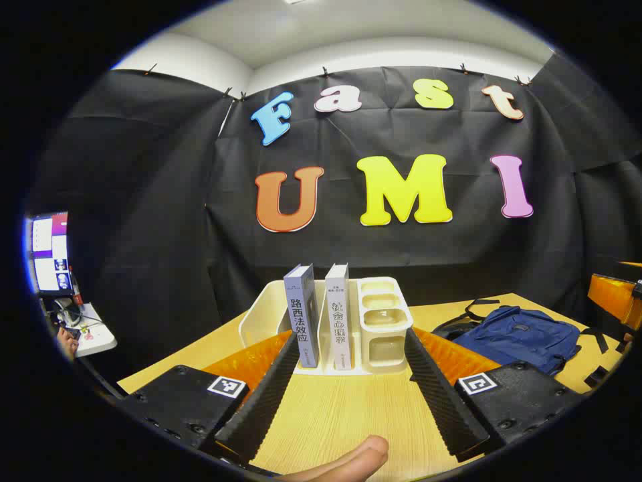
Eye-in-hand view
Q1. If you stretched a string from the white book @ (338, 314) straight to pixel (313, 379), how long would it be, in cm? A rough figure will do. Format: JSON
A1. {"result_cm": 17}

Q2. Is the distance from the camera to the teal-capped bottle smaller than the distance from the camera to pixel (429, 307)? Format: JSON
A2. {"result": null}

Q3. The grey book @ (302, 314) — depth, in cm? A rough figure will do. Format: JSON
A3. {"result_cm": 36}

Q4. Find a white bookshelf. Give the pixel, then the depth in cm. Format: JSON
A4. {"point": [264, 314], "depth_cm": 49}

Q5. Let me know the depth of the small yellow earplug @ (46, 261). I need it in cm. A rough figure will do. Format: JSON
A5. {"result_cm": null}

